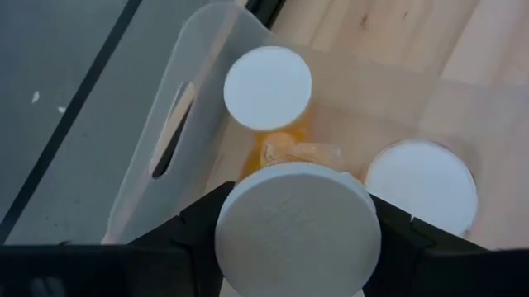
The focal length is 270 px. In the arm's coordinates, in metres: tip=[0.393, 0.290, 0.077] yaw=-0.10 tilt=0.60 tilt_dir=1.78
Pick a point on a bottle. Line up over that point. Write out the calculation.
Bottle: at (297, 235)
Going straight down, the gripper lands at: (291, 197)
Error right in the picture ≈ 0.005 m
Error up in the picture ≈ -0.012 m
Picture right, in the arm's axes = (cos(yaw), sin(yaw)) = (cos(-0.10), sin(-0.10)) = (0.995, -0.100)
Picture up, in the arm's axes = (-sin(yaw), cos(yaw)) = (0.100, 0.995)
Move = error right × picture right + error up × picture up = 0.005 × (0.995, -0.100) + (-0.012) × (0.100, 0.995) = (0.004, -0.012) m
Goal = tip + move = (0.393, 0.290) + (0.004, -0.012) = (0.397, 0.278) m
Distance to move = √(0.004² + (-0.012)²) = 0.013 m
Lined up before the move (within 0.02 m)? 0.013 < 0.02, so yes
